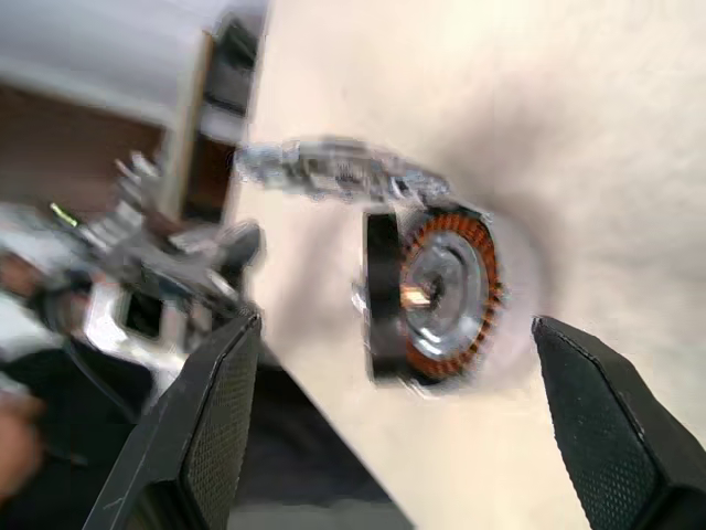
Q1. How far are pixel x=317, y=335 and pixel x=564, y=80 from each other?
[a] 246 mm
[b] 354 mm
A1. [a]

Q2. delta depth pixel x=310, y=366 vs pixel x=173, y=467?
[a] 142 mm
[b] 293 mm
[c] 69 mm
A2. [b]

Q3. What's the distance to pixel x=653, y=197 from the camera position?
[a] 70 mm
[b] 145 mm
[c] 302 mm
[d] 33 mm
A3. [b]

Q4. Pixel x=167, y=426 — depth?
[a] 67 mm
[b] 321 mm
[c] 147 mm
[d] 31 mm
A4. [a]

